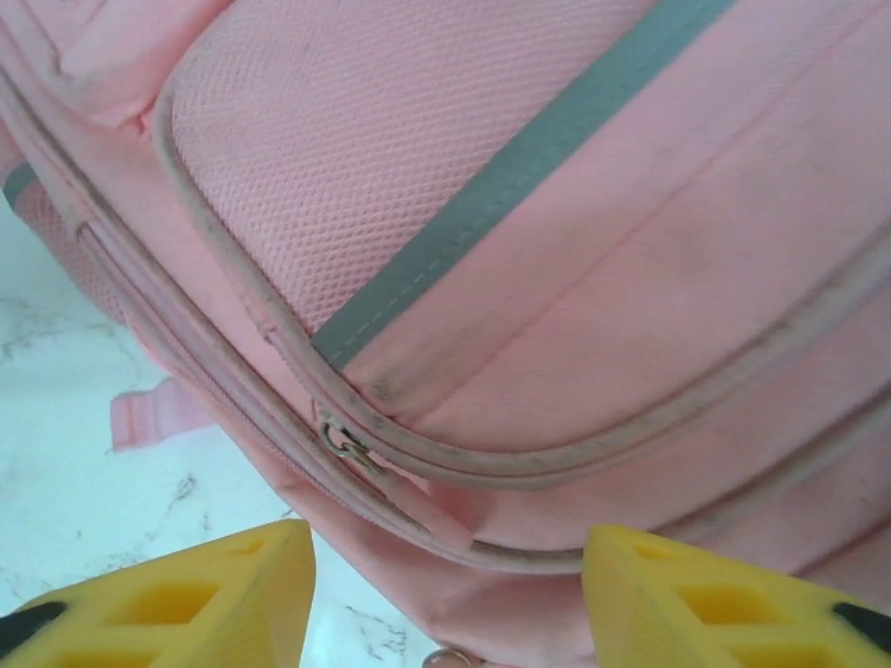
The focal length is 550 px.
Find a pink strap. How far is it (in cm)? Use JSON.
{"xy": [164, 411], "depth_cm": 25.9}
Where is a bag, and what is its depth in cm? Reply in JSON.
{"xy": [511, 274], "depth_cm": 11.2}
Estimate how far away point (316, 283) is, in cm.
12.0
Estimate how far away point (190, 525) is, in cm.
24.6
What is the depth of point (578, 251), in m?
0.111
